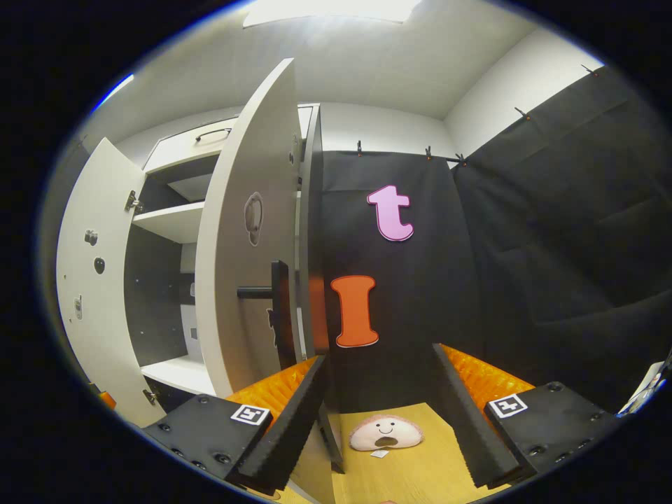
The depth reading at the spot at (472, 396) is 0.07 metres.
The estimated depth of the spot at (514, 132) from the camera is 0.62 metres.
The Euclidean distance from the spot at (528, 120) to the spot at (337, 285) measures 1.16 metres.
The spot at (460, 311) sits 0.79 metres from the camera.
